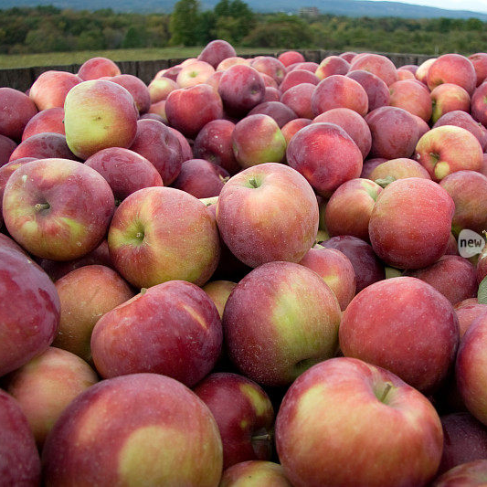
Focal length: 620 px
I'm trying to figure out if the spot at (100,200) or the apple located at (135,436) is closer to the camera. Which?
Going with the apple located at (135,436).

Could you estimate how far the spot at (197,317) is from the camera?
It's roughly 306 millimeters from the lens.

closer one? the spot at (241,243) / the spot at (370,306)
Should be the spot at (370,306).

